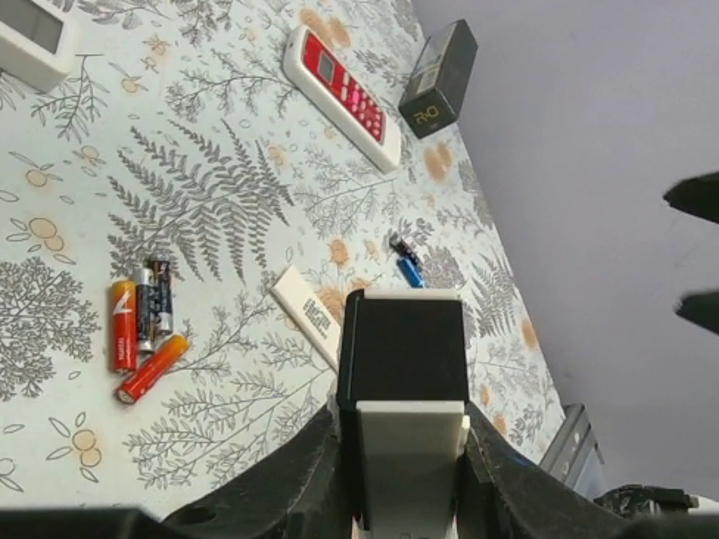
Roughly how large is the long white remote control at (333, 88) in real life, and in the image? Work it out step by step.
Real size ~ 13.4 cm
Edges: (287, 42), (400, 154)
Apparent size = sqrt((400 - 287)**2 + (154 - 42)**2) = 159 px
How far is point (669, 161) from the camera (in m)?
0.664
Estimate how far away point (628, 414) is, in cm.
77.5
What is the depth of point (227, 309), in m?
0.329
